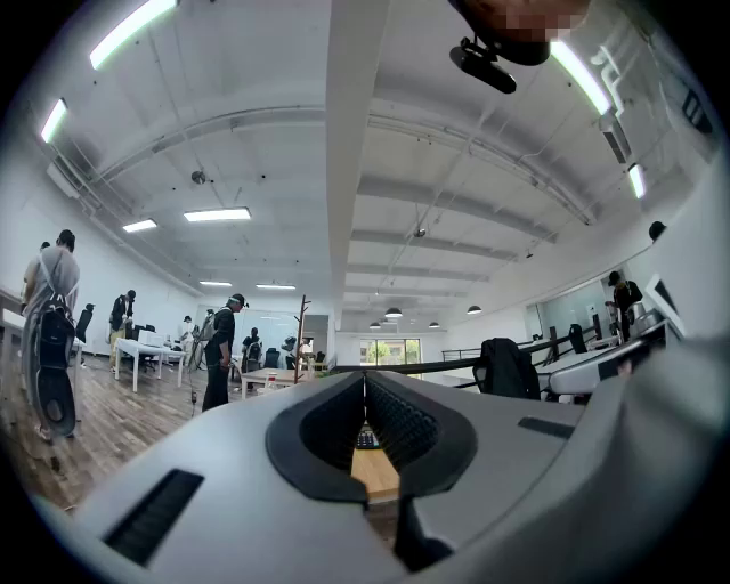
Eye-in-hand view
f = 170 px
**Question:** Which is farther out, the spot at (368,342) or the spot at (443,164)? Tell me briefly.
**Answer:** The spot at (368,342) is further away.

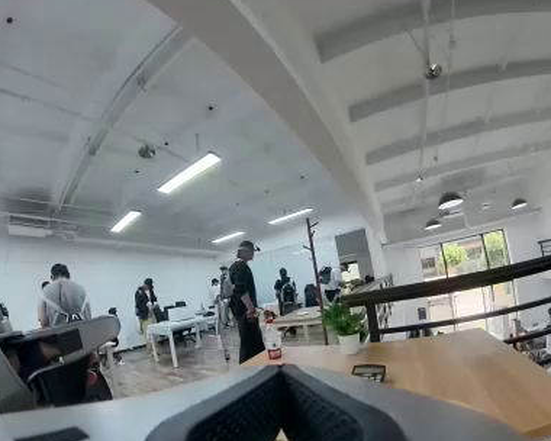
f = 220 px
**Question:** Which is farther out, the calculator at pixel (369,372) or the spot at (224,134)? Tell me briefly.
**Answer:** The spot at (224,134) is further away.

